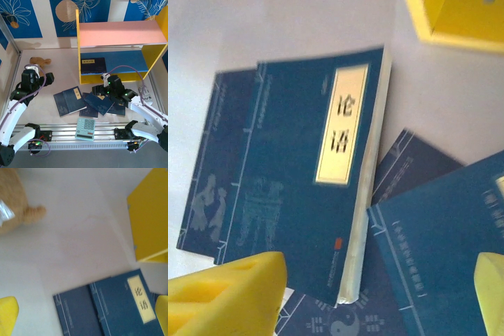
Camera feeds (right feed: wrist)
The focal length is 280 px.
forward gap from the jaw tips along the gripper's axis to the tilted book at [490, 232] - 0.059 m
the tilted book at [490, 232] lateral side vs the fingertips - Right
